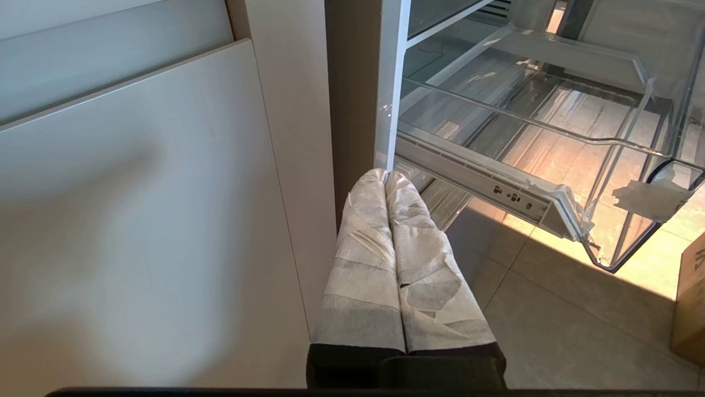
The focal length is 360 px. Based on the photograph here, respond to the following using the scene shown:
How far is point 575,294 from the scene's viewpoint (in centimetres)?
115.9

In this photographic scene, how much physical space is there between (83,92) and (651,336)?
143.6 cm

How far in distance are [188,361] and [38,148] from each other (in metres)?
0.196

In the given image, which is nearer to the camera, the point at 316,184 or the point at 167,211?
the point at 167,211

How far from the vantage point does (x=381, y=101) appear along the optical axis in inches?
12.76

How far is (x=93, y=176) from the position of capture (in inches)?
6.28

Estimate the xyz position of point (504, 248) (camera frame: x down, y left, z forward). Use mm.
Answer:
(158, -534, 1262)

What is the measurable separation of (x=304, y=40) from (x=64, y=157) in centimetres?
14.3

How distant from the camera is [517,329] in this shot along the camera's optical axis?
1078mm

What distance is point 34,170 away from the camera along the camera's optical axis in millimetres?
141

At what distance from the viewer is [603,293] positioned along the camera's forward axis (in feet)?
3.809

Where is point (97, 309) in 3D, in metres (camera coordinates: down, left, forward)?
(0.057, 0.138, 0.191)

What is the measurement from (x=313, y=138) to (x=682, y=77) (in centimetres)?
63.0

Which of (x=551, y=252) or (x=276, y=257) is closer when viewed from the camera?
(x=276, y=257)

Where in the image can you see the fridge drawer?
(551, 149)

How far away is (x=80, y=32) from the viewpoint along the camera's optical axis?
13.6 centimetres

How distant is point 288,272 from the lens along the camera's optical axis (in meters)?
0.334

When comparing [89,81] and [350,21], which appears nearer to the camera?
[89,81]
